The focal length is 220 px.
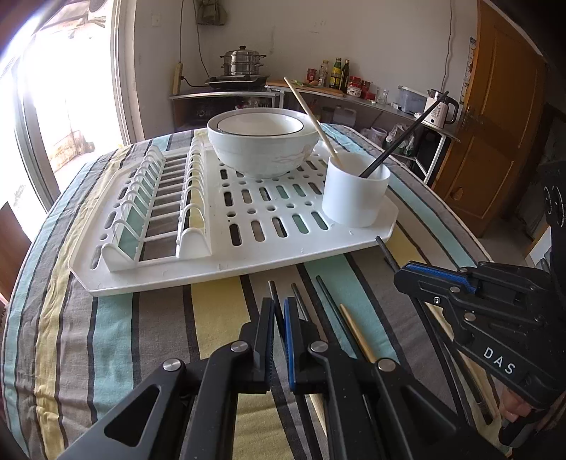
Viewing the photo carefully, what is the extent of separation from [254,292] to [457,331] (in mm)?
151

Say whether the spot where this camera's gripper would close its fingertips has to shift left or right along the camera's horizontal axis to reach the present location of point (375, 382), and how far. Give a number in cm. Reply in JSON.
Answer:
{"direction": "right", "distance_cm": 3.5}

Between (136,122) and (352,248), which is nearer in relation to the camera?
(352,248)

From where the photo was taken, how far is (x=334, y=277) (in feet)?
0.640

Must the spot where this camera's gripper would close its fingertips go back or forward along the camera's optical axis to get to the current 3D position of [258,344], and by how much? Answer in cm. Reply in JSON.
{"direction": "back", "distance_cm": 4.8}

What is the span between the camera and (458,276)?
106mm

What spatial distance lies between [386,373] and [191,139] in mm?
488

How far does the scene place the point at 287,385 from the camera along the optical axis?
129 mm

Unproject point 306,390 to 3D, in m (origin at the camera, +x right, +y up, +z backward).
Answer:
(0.010, -0.052, -0.066)

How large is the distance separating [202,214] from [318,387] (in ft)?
0.601

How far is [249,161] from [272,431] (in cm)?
26.2

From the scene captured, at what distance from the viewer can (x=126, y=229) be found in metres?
0.204

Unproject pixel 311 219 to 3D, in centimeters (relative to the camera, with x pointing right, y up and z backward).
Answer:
(3.4, 3.0, -23.4)

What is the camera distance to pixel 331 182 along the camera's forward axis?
0.688 feet

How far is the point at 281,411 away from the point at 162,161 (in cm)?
38.5

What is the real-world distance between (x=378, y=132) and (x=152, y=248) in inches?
62.04

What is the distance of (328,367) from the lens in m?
0.068

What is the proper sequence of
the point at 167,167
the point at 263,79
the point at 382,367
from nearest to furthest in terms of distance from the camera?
the point at 382,367 → the point at 167,167 → the point at 263,79

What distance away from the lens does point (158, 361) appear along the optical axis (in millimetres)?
129

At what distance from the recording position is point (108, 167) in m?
0.327

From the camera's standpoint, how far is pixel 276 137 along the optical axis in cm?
21.7

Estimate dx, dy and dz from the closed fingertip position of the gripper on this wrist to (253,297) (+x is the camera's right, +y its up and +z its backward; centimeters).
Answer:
(-2.2, -0.6, -4.5)

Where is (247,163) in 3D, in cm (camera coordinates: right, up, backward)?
(-3.9, 10.1, -24.4)

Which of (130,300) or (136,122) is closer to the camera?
(130,300)

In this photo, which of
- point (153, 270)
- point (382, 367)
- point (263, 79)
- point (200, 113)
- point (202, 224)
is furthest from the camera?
point (200, 113)

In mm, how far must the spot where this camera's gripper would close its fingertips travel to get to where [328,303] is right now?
63

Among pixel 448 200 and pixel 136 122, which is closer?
pixel 136 122
